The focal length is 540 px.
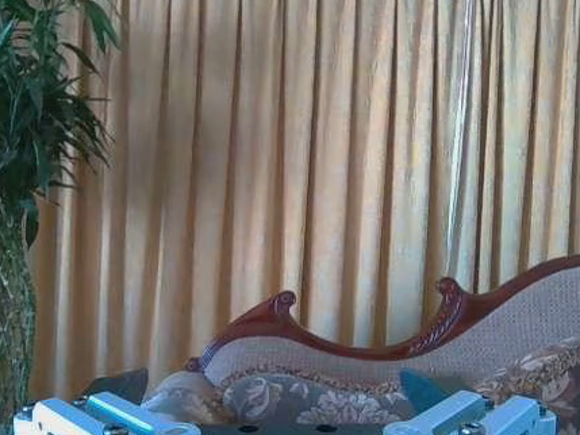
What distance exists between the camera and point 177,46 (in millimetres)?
2442

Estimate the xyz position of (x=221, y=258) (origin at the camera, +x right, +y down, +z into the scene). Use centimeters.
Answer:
(-31.6, 19.0, 241.3)

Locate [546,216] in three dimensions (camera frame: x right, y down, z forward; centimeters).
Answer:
(113.1, 0.1, 244.5)

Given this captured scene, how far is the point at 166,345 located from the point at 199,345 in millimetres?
157

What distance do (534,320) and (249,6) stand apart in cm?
175.5

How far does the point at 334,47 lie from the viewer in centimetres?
244.1

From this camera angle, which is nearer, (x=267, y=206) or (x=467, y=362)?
(x=467, y=362)

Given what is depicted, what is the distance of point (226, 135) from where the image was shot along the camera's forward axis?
2.43m

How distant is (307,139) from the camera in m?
2.42

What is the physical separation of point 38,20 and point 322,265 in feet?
4.81

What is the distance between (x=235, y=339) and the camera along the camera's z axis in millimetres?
1832

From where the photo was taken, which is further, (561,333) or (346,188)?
(346,188)

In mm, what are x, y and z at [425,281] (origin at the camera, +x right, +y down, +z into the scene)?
(591, 285, 2378)

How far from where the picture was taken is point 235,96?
2.44 meters

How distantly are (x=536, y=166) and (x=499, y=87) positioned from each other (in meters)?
0.39

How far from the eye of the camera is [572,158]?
2449mm

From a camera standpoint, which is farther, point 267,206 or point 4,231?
point 267,206

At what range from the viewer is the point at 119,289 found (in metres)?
2.40

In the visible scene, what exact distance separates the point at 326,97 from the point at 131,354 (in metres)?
1.47

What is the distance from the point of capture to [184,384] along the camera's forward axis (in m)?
1.62

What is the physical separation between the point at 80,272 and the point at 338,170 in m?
1.27
